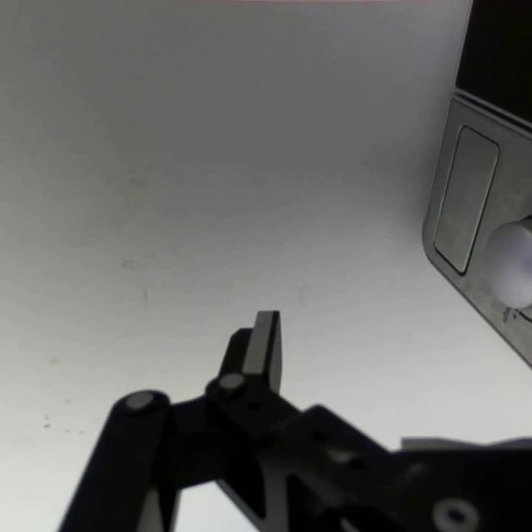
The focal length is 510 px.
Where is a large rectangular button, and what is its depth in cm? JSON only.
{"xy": [466, 200], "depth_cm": 21.2}
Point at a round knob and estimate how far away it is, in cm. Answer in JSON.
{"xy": [520, 267], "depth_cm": 17.0}
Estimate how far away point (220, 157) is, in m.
0.21
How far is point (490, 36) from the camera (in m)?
0.19
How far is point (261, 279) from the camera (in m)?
0.25
